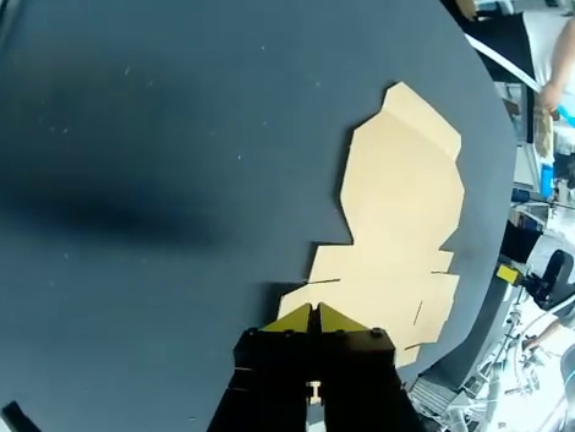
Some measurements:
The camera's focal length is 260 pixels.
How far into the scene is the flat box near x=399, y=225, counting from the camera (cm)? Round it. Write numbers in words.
Twenty-eight centimetres.
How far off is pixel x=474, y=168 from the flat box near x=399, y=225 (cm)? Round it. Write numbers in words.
Twenty-four centimetres.
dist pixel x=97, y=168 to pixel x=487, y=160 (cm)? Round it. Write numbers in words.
Sixty-one centimetres.
